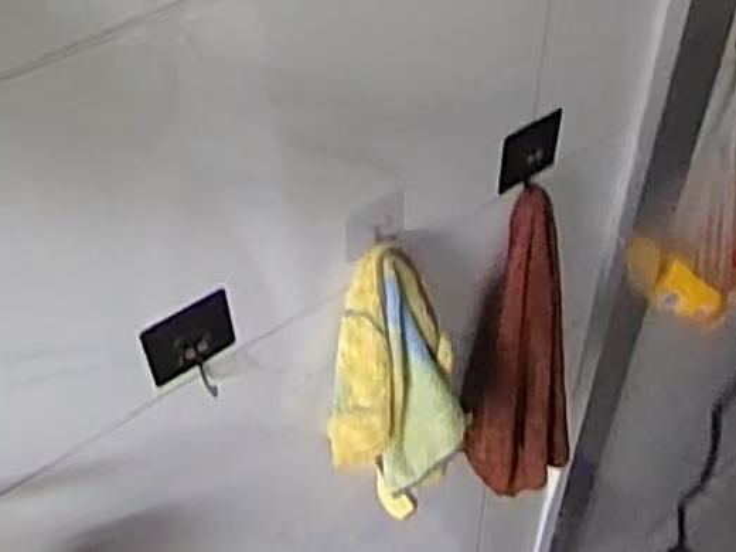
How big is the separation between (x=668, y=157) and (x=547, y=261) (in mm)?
175

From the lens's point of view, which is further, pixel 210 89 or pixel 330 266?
pixel 330 266

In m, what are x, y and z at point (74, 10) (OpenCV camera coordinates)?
(-0.143, -0.129, 0.474)

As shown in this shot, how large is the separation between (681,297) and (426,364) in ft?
1.42

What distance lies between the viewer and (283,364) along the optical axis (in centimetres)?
85.2

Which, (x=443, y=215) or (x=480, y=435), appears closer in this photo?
(x=443, y=215)

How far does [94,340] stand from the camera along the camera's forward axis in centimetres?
66.5

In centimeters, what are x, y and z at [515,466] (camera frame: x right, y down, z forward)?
(16.9, 21.8, 109.2)

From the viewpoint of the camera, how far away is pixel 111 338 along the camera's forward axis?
2.195ft

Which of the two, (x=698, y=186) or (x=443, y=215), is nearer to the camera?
(x=443, y=215)

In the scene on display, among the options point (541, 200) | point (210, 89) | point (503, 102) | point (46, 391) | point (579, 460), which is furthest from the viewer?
point (579, 460)

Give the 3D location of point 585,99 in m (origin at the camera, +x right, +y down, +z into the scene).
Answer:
(0.190, -0.154, 0.834)

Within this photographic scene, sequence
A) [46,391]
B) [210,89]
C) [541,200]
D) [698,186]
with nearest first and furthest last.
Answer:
[210,89] → [46,391] → [541,200] → [698,186]

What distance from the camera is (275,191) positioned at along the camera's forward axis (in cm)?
64.5

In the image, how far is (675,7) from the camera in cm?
78.9

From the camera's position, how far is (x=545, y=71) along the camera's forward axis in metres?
0.76

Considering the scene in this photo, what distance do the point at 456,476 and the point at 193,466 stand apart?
0.49 metres

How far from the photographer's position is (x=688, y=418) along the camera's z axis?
1.43 m

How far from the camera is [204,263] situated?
2.210 feet

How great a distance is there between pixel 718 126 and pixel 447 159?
37.6cm

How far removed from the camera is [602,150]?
2.957ft

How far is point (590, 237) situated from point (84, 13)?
0.65 meters

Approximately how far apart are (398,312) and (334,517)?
1.089 feet
